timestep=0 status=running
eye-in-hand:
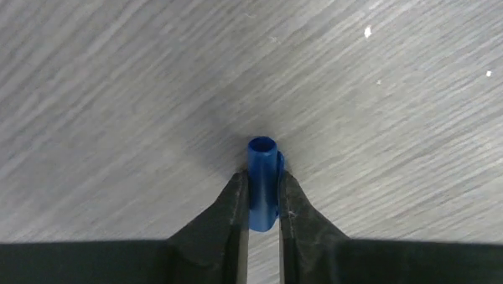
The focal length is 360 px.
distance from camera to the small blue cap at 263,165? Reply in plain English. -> That's 13.3 centimeters.
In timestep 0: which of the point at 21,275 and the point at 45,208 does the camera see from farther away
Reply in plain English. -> The point at 45,208, it's more distant.
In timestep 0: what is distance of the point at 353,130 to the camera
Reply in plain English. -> Roughly 13.4 centimeters.
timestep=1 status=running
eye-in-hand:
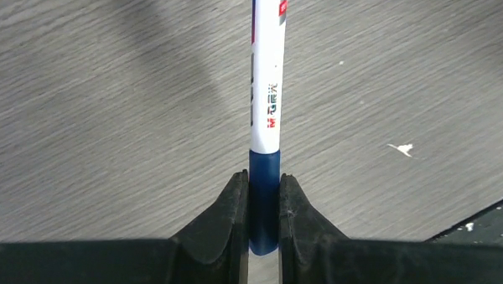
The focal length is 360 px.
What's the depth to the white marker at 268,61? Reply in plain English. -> The depth is 11.3 centimeters.
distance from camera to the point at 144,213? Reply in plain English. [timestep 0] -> I'd estimate 16.6 centimeters.
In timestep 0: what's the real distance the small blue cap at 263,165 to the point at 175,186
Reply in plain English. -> Close to 4.4 centimeters.
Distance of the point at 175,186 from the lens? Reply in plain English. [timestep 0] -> That's 15.6 centimeters.
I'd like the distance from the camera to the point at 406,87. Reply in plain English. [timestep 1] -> That's 22.0 centimeters.
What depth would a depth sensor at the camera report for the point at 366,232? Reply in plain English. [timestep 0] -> Somewhere near 16.7 centimeters.
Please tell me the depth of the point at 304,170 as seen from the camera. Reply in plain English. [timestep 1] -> Depth: 23.0 centimeters.
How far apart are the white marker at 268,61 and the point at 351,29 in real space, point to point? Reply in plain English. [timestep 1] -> It's about 10.1 centimeters.
